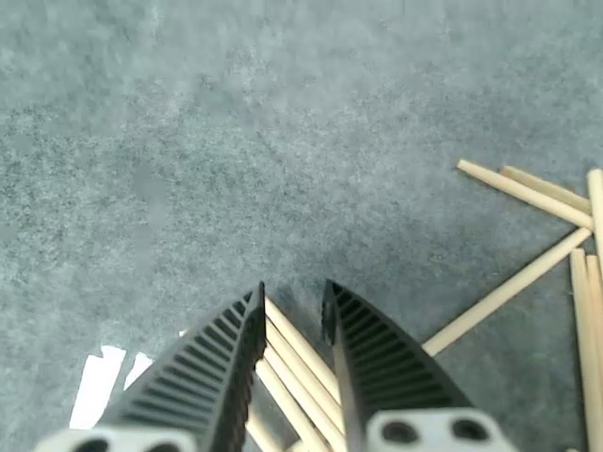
Q1. Checking: how far is point (446, 41) from my camera right now?
A: 17.0 cm
B: 8.6 cm
A1. A

Q2. How far does point (222, 147) lie from the point of view of this shot?
A: 16.9 cm
B: 10.2 cm
A2. A

Q3. point (435, 206) further than 30 cm from cam
A: No
B: Yes
A3. A

